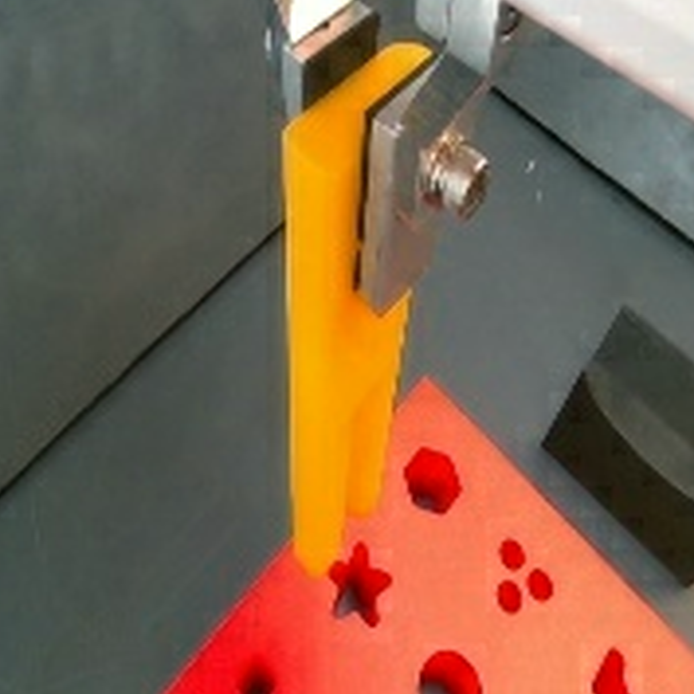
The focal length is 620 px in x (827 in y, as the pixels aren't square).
**Question:** Depth to point (350, 288), please. Tell me briefly.
**Answer:** The camera depth at point (350, 288) is 15.2 centimetres.

**Question:** Distance of point (307, 311) from the lens? Tell me briefly.
**Answer:** Point (307, 311) has a depth from the camera of 15.2 centimetres.

**Question:** How far away does point (296, 123) sit from the point where this was shot? Tell me briefly.
**Answer:** The range from the camera to point (296, 123) is 13.0 centimetres.

**Question:** please estimate depth for point (543, 484)
Answer in a sentence.
**Answer:** The distance from the camera to point (543, 484) comes out to 44.6 centimetres.

**Question:** point (21, 170) or point (613, 217) nearer to camera
Answer in a sentence.
**Answer:** Comparing point (21, 170) and point (613, 217), the smaller distance from the camera belongs to point (21, 170).

